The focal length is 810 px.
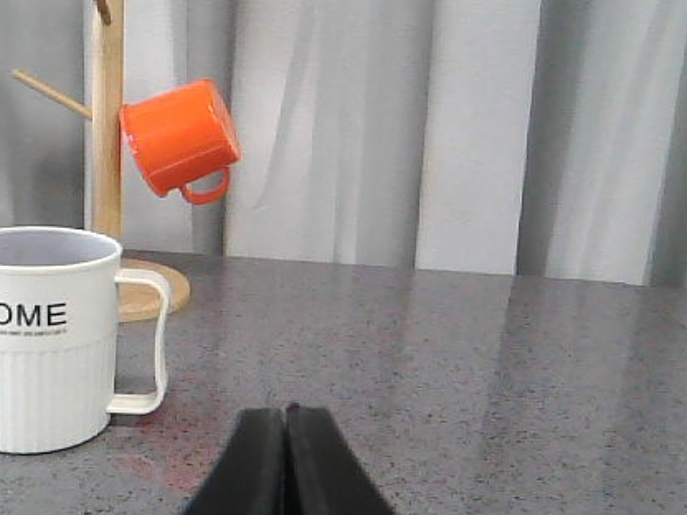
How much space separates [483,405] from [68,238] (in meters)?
0.263

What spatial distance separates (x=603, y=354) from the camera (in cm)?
60.7

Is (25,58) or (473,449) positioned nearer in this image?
(473,449)

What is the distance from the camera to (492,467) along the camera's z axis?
426mm

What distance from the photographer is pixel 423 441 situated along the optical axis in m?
0.444

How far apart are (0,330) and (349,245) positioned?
17.79 inches

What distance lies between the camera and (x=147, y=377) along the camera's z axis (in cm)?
48.8

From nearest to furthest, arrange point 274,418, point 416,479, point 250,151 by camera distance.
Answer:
1. point 274,418
2. point 416,479
3. point 250,151

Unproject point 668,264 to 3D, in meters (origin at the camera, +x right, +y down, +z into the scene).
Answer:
(0.309, 0.007, 0.809)

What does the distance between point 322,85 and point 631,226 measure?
1.022 feet

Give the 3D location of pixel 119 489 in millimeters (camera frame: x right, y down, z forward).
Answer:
(-103, 107, 367)

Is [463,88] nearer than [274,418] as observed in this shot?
No

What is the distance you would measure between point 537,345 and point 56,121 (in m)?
0.469

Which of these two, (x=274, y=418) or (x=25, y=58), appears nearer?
(x=274, y=418)

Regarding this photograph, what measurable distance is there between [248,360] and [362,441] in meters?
0.121

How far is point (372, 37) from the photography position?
72.5cm

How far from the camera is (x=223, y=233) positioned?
30.49 inches

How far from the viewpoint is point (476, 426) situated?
469 mm

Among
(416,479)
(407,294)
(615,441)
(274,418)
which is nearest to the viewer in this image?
(274,418)

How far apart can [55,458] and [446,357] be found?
280mm

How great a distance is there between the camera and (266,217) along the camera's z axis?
30.08 inches

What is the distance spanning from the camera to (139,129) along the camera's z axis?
0.570 metres

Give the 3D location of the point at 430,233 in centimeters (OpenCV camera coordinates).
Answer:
(8.1, -2.2, 77.3)
